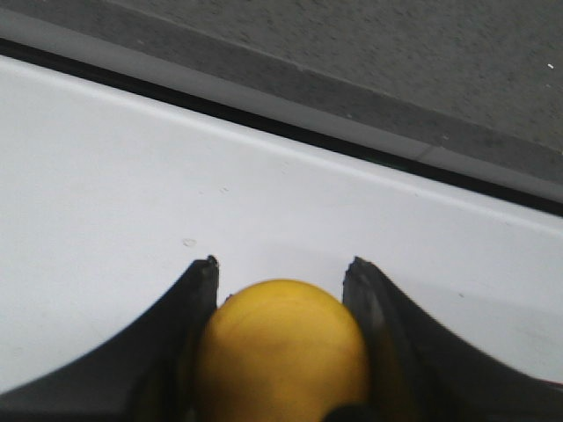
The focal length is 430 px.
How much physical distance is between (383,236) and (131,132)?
9.01 inches

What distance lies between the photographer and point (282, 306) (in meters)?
0.101

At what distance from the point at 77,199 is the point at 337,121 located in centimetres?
21.0

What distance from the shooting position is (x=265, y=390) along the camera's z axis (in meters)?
0.093

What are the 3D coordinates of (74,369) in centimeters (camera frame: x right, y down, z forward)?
(-3.3, 2.8, 6.8)

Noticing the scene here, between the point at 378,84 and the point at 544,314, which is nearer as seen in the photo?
the point at 378,84

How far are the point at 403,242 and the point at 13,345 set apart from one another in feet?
0.977

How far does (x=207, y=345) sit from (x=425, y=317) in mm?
49

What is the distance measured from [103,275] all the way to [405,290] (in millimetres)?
234

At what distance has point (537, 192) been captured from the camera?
41.7 cm

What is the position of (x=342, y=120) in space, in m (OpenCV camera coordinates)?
(0.050, -0.058, 0.355)

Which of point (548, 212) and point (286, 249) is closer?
point (286, 249)

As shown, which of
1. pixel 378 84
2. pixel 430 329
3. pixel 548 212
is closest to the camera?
pixel 430 329

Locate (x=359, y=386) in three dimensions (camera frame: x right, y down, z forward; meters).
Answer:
(0.017, 0.044, 0.098)

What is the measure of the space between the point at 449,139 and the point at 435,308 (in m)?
0.138

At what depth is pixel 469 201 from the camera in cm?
41.1

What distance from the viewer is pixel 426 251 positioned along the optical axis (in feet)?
1.239

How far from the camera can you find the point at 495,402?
6.1 centimetres

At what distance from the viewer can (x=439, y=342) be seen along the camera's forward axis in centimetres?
7.9

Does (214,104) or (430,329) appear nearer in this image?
(430,329)

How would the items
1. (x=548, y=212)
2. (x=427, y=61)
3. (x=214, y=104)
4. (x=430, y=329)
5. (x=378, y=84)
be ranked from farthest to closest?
(x=548, y=212)
(x=214, y=104)
(x=427, y=61)
(x=378, y=84)
(x=430, y=329)

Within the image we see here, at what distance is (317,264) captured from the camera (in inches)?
13.69

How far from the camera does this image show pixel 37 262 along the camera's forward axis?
11.67 inches
